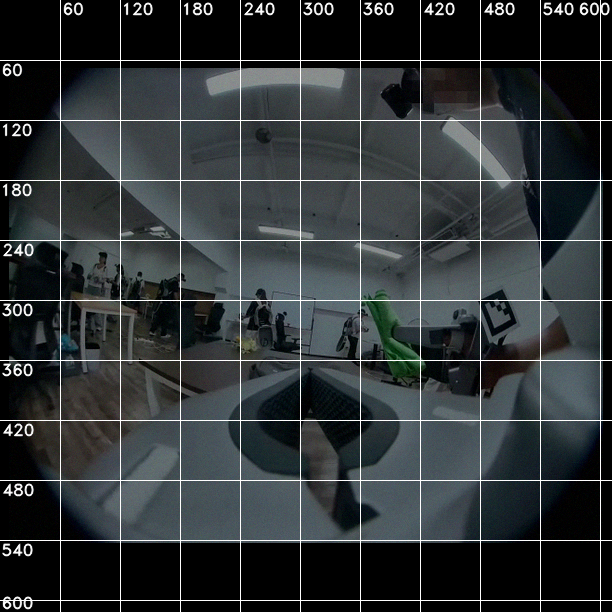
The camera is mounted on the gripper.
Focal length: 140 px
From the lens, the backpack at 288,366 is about 0.70 m away.
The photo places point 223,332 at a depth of 3.54 m.
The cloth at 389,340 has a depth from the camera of 0.20 m.
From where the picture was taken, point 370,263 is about 3.96 m away.
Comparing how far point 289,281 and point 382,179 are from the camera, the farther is point 289,281.
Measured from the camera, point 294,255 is 4.13 m away.
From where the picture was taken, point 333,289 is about 4.08 m away.
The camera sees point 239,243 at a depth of 3.86 m.
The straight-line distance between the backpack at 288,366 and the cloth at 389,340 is 0.62 m.
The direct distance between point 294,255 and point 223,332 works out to 3.06 m.
